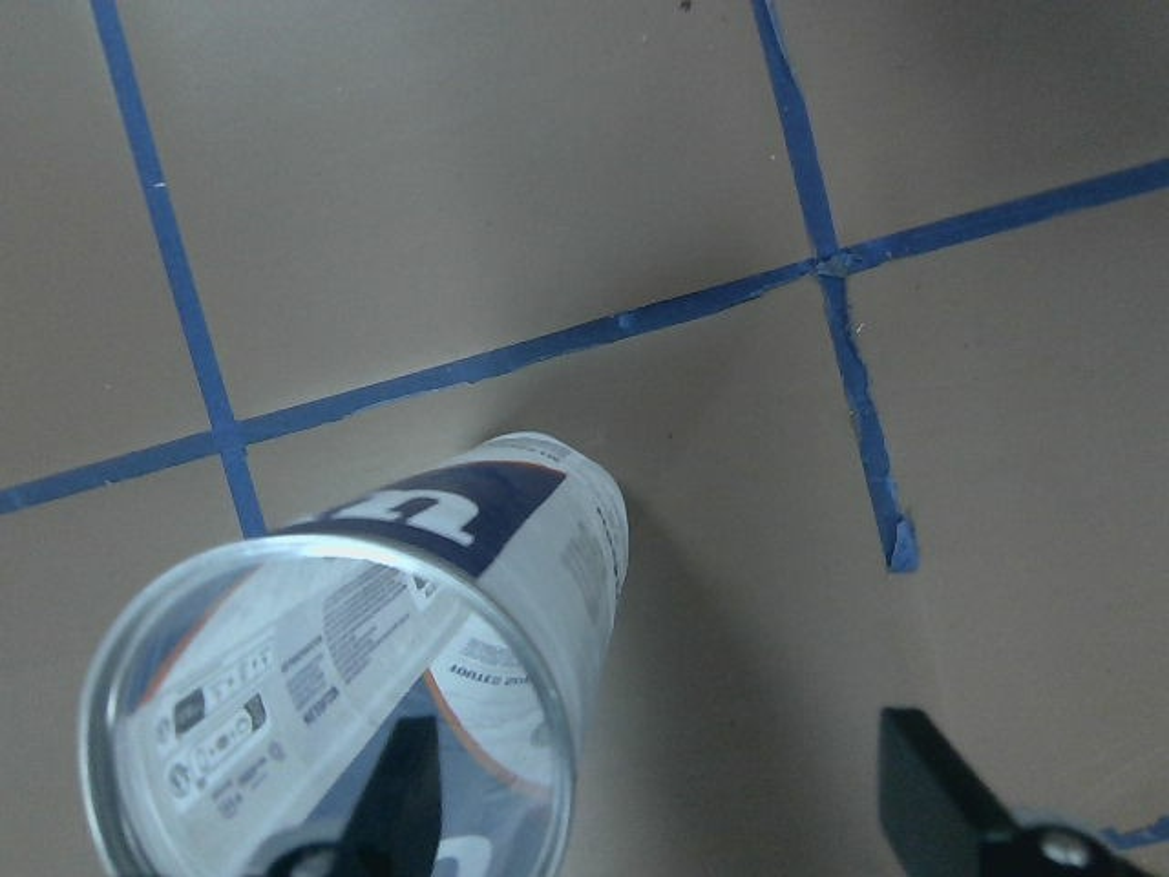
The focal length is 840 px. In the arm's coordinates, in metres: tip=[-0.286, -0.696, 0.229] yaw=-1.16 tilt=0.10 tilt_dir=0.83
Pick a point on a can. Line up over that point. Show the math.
Can: pixel (252, 739)
Spot straight below the gripper: (638, 565)
Gap right in the image ≈ -0.092 m
Gap up in the image ≈ -0.010 m
Image right, in the arm's axes = (cos(yaw), sin(yaw)) = (cos(-1.16), sin(-1.16)) = (0.399, -0.917)
Image up, in the arm's axes = (-sin(yaw), cos(yaw)) = (0.917, 0.399)
Move = gap right × image right + gap up × image up = -0.092 × (0.399, -0.917) + (-0.010) × (0.917, 0.399) = (-0.046, 0.080) m
New position = tip + move = (-0.286, -0.696) + (-0.046, 0.080) = (-0.332, -0.616) m
Distance to move = √((-0.046)² + 0.080²) = 0.092 m
Lined up to begin with (within 0.02 m)? 0.092 ≥ 0.02, so no
